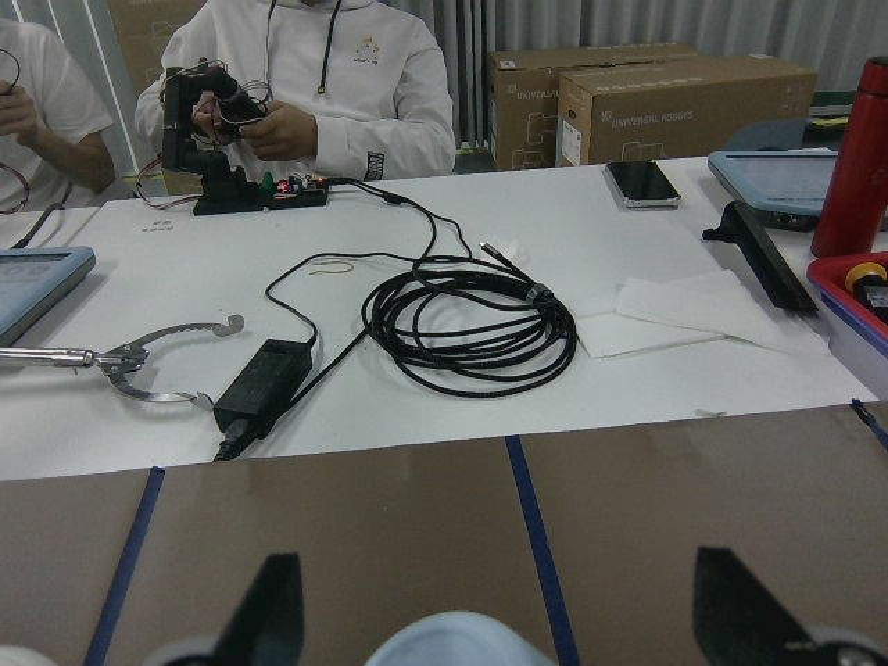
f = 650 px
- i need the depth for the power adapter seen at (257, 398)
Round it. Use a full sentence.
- The distance between the lens and the power adapter seen at (257, 398) is 0.56 m.
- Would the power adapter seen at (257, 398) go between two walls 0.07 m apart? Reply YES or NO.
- YES
